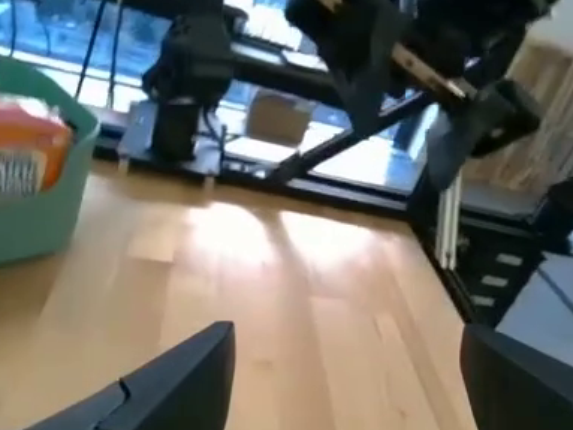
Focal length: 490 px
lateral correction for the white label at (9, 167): left
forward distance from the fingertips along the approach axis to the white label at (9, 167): 10.4 in
